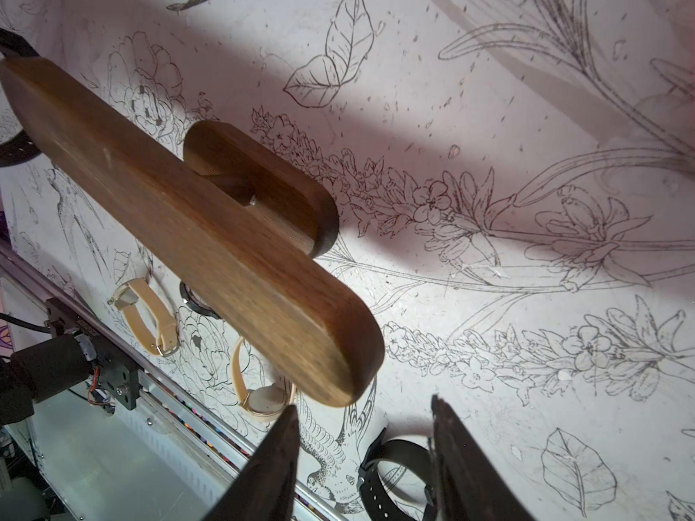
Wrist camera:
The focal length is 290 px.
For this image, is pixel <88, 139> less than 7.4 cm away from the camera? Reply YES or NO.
NO
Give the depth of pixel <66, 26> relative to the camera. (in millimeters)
284
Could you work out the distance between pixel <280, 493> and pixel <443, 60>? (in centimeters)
17.2
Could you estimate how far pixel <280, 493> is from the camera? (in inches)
3.1
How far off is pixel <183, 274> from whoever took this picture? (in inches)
5.1
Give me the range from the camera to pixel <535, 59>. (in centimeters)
12.1
